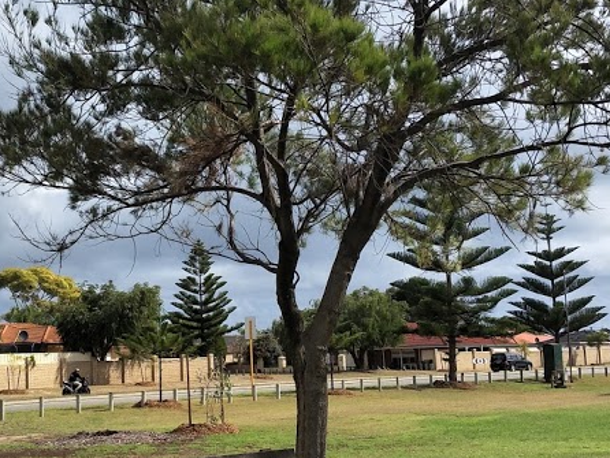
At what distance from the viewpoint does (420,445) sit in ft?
59.5

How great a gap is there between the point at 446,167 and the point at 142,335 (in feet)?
115

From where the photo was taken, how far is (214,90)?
7.74 metres

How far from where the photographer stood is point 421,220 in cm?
1149

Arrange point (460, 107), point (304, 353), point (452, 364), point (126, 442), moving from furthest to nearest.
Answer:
point (452, 364)
point (126, 442)
point (304, 353)
point (460, 107)

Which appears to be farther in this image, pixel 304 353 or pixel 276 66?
pixel 304 353

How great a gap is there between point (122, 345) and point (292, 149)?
43.0 metres

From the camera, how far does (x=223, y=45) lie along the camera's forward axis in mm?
6626

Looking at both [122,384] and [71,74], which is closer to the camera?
[71,74]

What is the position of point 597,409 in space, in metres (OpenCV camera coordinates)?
(7.73, 4.80, 28.82)

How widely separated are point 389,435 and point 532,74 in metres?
14.0

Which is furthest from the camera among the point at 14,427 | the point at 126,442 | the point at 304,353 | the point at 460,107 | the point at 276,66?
the point at 14,427

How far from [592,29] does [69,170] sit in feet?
15.2

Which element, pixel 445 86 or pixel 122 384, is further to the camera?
pixel 122 384

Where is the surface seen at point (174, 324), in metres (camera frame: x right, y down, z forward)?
(-6.14, 4.48, 48.88)

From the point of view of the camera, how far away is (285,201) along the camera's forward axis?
1009 cm

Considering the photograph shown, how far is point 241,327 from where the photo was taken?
45711 millimetres

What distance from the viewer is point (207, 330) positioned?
49017 mm

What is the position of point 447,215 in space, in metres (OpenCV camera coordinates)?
(1.51, -0.15, 11.37)

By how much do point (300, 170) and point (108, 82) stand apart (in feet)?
6.69

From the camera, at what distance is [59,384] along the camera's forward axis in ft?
167

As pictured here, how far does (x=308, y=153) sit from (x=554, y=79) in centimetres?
280

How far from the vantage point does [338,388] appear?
44801 mm
